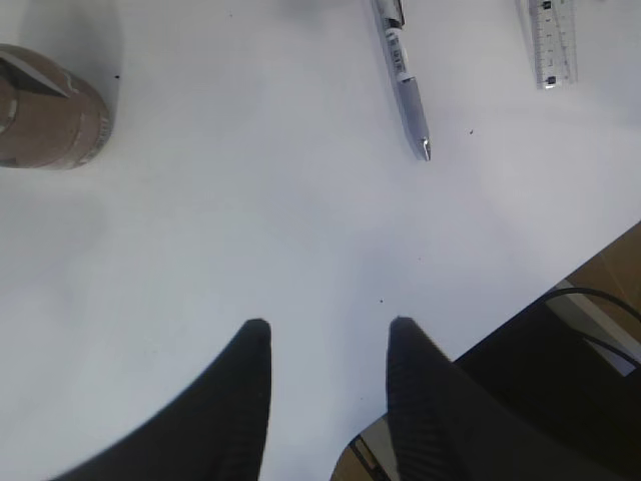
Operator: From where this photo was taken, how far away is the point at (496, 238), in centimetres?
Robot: 35.6 centimetres
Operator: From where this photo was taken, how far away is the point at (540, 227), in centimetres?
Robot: 35.9 centimetres
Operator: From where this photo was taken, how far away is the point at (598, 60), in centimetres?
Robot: 35.1 centimetres
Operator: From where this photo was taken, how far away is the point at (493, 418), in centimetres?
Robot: 7.7 centimetres
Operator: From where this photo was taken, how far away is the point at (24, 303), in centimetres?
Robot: 31.6 centimetres
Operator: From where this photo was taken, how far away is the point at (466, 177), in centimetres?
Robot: 34.8 centimetres
